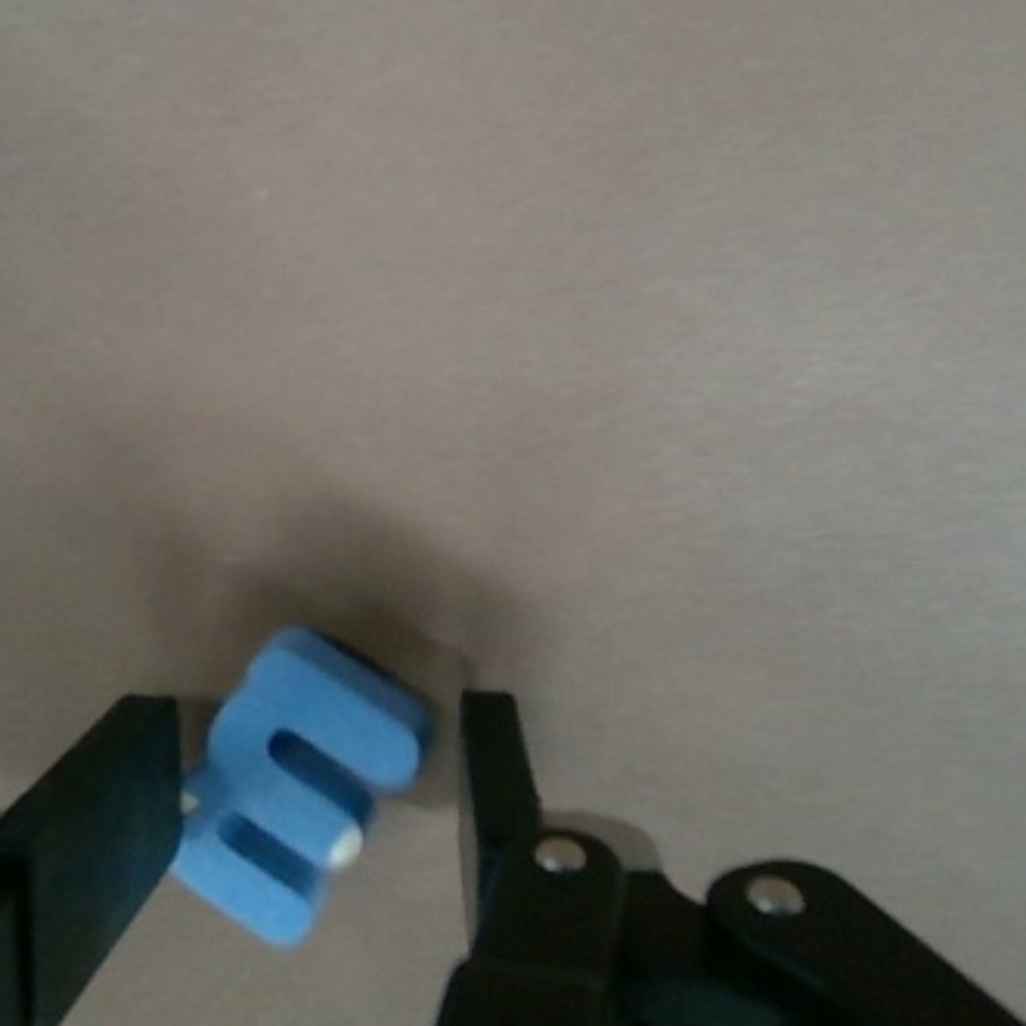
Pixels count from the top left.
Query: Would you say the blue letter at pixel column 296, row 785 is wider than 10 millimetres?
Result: yes
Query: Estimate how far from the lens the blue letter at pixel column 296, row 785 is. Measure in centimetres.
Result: Estimated at 14.7 centimetres.
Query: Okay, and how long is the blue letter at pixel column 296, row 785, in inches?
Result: Estimated 1.4 inches.
